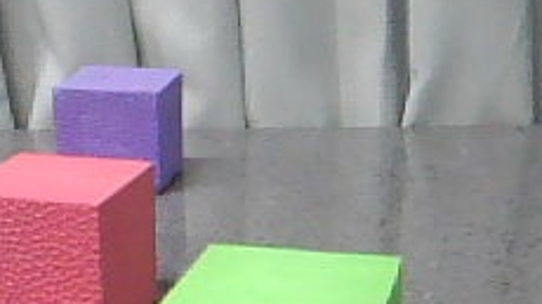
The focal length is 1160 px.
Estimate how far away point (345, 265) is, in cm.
34.8
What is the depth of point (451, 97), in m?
0.764
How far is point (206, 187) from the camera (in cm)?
65.1
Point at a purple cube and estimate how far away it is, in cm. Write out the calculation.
Position in the image: (116, 111)
Opposite edges: (56, 126), (179, 129)
Apparent size = √((179 − 56)² + (129 − 126)²) = 123 px
Real size ≈ 6.7 cm
Depth = focal length × real size ÷ apparent size = 1160 × 6.7 ÷ 123 = 63.2 cm
